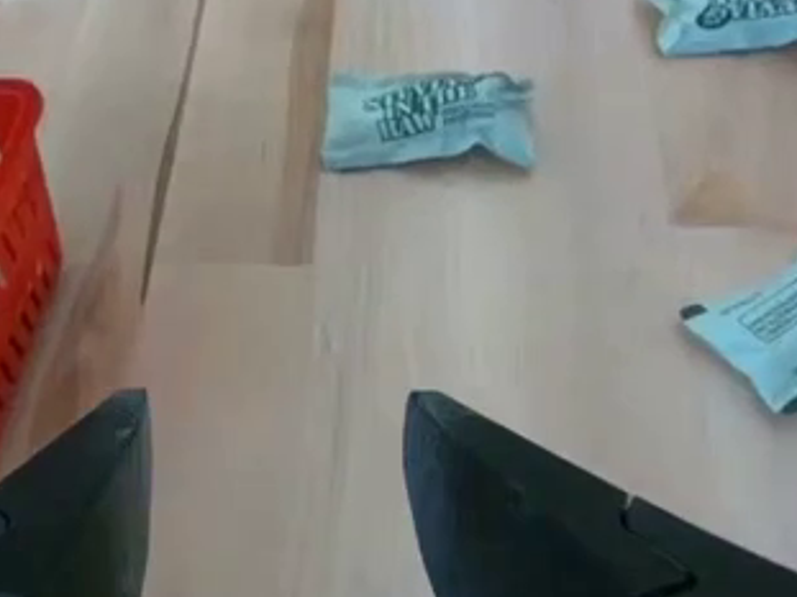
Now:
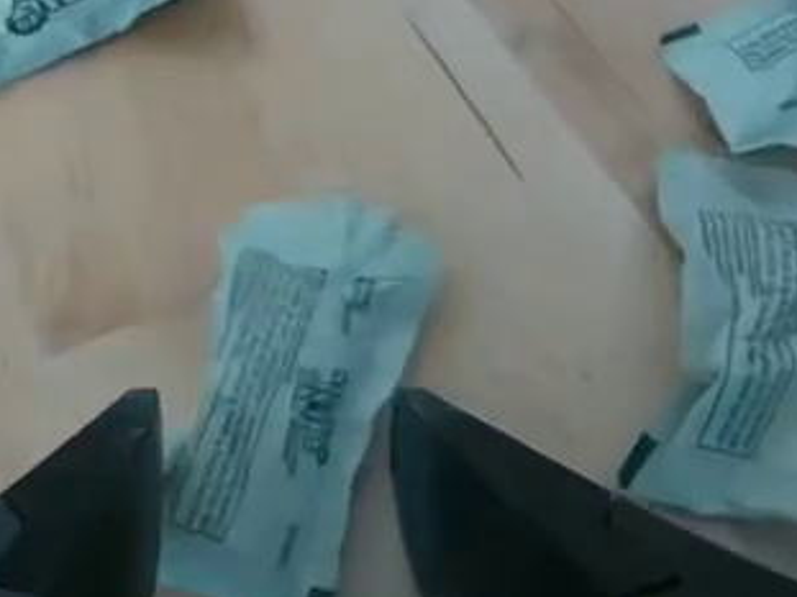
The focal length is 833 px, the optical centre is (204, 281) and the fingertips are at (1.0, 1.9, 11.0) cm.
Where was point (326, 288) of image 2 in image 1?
out of view
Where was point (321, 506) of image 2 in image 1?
out of view
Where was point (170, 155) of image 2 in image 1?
[789, 137]
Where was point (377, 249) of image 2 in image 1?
out of view
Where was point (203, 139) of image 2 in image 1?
out of view
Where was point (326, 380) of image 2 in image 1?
out of view
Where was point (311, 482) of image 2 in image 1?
out of view
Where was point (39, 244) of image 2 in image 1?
[681, 161]
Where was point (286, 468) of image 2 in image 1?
out of view
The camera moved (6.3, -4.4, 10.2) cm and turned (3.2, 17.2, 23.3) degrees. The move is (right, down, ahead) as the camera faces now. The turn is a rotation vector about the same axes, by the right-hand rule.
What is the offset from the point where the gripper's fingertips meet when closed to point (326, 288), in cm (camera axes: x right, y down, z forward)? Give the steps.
Same point in image 1: out of view, so can't triangulate
Estimated depth ≈ 11.6 cm
Right of the camera = (x − centre x) × depth ÷ focal length = (326 − 204) × 11.6 ÷ 833 = 1.7 cm
Down from the camera = (y − centre y) × depth ÷ focal length = (288 − 281) × 11.6 ÷ 833 = 0.1 cm
Offset = (right, down, depth) − fingertips = (1.7, 0.1, 11.6) − (1.0, 1.9, 11.0) = (0.7, -1.8, 0.6) cm
Between the fingers? maybe
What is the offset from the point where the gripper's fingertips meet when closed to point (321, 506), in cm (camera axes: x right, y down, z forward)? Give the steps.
Same point in image 1: out of view, so can't triangulate
Estimated depth ≈ 10.2 cm
Right of the camera = (x − centre x) × depth ÷ focal length = (321 − 204) × 10.2 ÷ 833 = 1.4 cm
Down from the camera = (y − centre y) × depth ÷ focal length = (506 − 281) × 10.2 ÷ 833 = 2.8 cm
Offset = (right, down, depth) − fingertips = (1.4, 2.8, 10.2) − (1.0, 1.9, 11.0) = (0.4, 0.9, -0.8) cm
Between the fingers? yes
